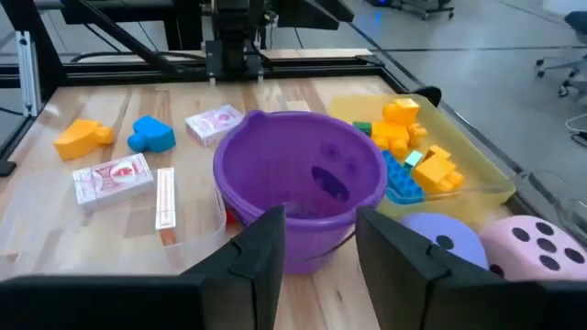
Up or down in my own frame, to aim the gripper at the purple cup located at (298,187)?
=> down
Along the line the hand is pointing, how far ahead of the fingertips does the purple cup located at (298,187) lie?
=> roughly 26.6cm
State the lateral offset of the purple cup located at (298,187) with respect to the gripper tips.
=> left 0.5cm
